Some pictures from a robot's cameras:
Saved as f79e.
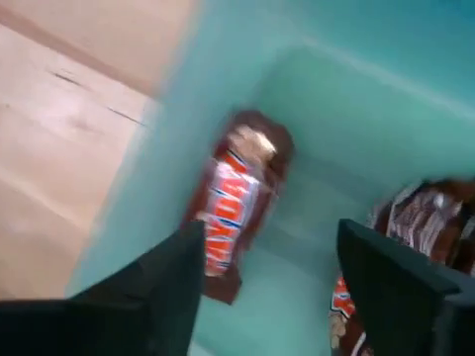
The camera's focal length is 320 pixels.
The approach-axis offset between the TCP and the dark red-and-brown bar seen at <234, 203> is 1.3 inches.
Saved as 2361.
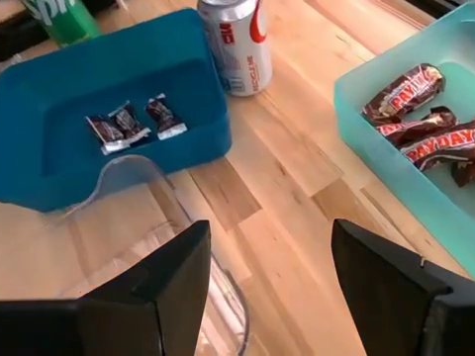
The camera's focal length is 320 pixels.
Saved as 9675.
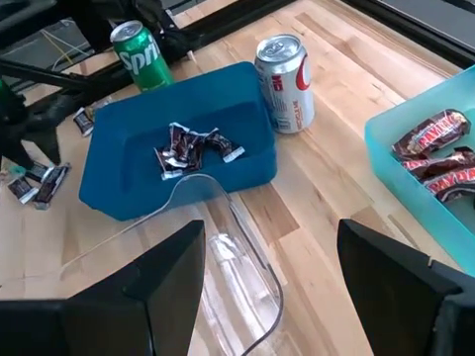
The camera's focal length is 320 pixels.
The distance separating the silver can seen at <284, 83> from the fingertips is 12.0 inches.
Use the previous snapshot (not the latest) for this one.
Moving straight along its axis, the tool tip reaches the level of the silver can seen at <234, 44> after 9.7 inches.
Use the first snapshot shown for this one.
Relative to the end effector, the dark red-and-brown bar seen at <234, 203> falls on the left.
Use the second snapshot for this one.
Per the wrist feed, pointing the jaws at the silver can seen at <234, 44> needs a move up.
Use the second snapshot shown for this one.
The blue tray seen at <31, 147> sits 15.5 inches from the gripper's fingertips.
